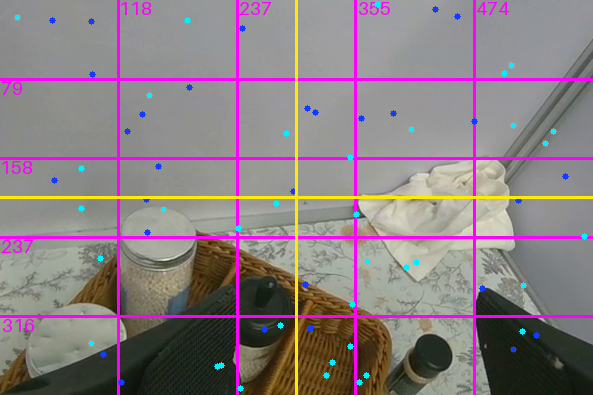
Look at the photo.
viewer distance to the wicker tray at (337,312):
52 centimetres
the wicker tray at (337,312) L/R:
left
